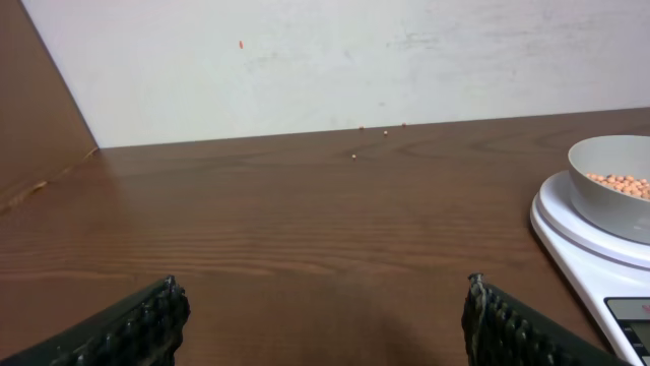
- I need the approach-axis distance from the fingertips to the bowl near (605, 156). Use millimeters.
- 227 mm
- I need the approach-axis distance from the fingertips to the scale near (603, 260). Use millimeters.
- 139 mm
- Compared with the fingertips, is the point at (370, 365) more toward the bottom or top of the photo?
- Bottom
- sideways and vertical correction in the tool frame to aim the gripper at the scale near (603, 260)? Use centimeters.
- 22.3 cm right / 9.9 cm down
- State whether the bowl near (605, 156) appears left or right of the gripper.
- Right
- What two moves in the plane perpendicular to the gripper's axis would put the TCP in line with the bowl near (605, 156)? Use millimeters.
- 272 mm right / 44 mm down
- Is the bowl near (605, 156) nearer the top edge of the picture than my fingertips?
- Yes
